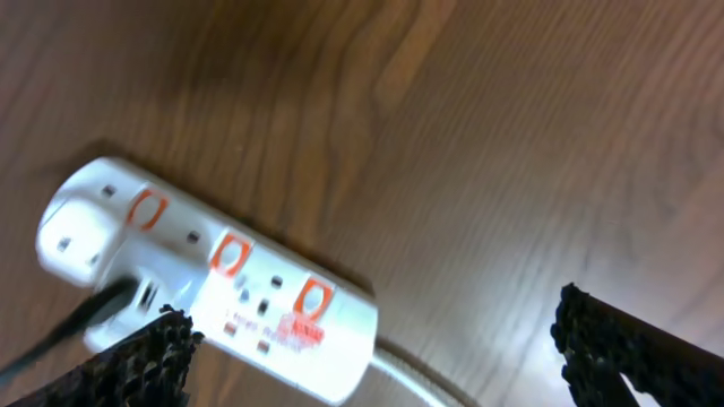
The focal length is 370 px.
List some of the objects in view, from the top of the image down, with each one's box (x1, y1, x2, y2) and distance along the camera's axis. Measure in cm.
1. white power strip: [36, 158, 378, 405]; 21.1 cm
2. white plug adapter: [36, 196, 122, 287]; 20.1 cm
3. black power cord: [0, 277, 139, 387]; 16.0 cm

